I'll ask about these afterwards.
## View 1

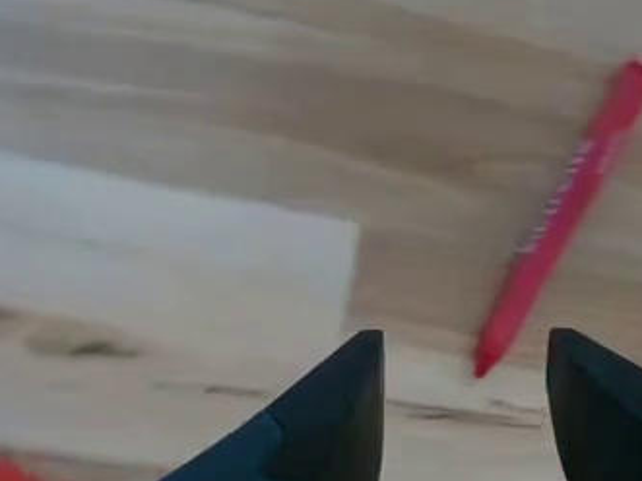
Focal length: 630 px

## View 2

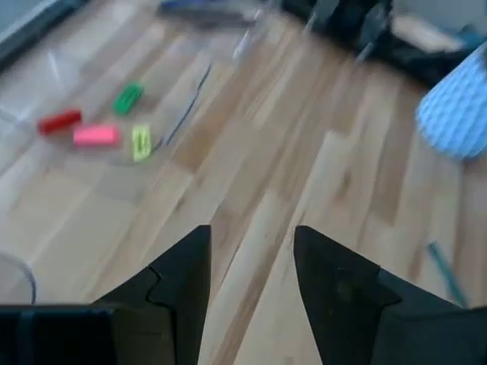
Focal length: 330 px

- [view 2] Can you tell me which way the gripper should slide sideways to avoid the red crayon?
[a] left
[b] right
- [b]
